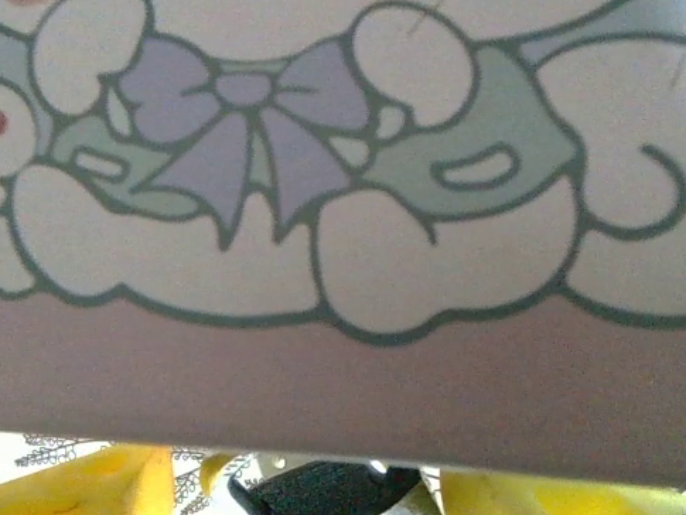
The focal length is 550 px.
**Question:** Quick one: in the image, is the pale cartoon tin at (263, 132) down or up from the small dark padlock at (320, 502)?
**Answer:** up

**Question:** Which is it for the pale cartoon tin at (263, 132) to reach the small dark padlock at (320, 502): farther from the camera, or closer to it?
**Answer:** farther

